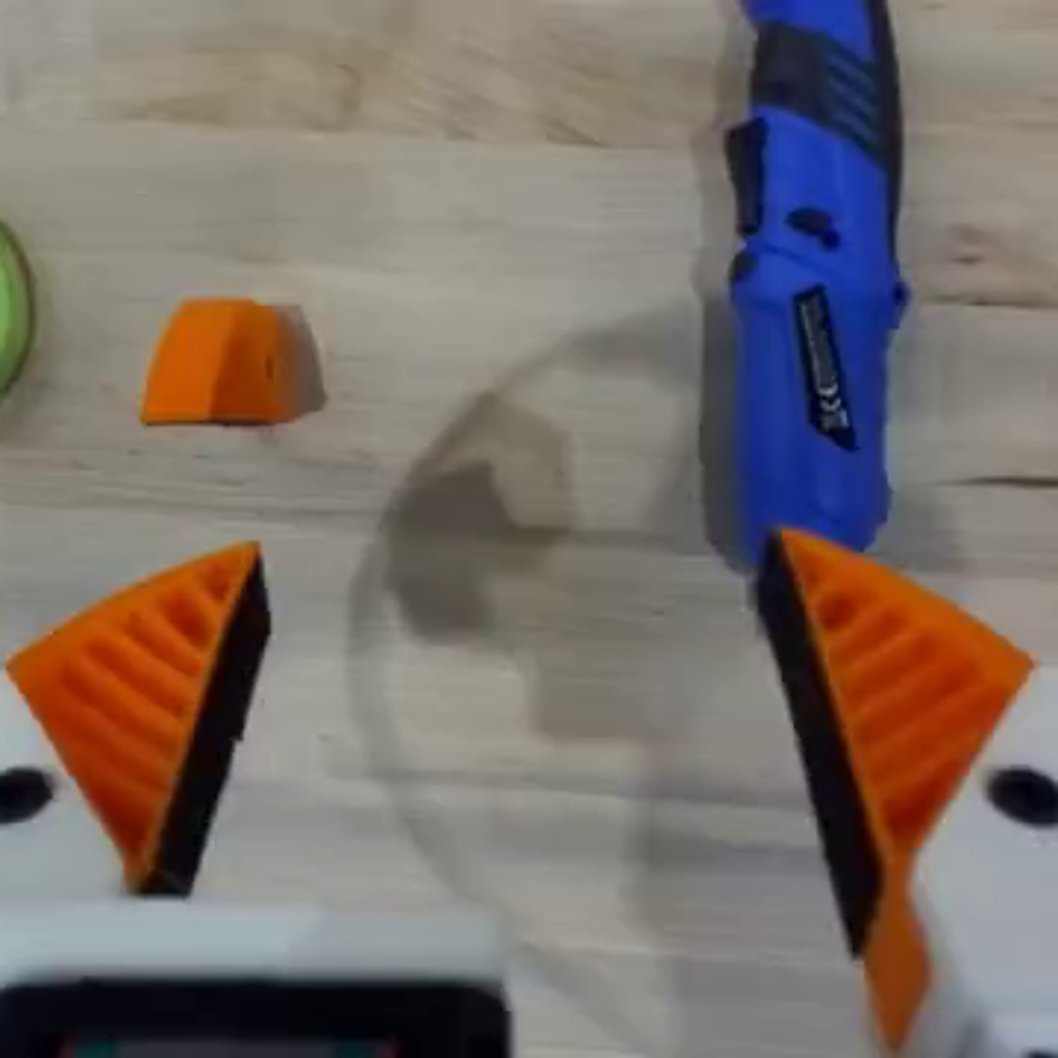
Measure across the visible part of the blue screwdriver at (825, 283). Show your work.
True size ~ 5.4 cm
Opposite edges: (731, 285), (904, 283)
Size in the image = sqrt((904 - 731)**2 + (285 - 283)**2) = 173 px
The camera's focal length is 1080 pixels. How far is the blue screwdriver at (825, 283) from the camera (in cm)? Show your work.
Depth = focal length * true size / size in the image = 1080 * 5.4 / 173 = 33.7 cm
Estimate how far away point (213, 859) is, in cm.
39.4
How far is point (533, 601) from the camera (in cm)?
38.2
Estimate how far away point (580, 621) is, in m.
0.381
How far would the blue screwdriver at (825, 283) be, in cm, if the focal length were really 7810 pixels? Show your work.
Depth = focal length * true size / size in the image = 7810 * 5.4 / 173 = 243.8 cm
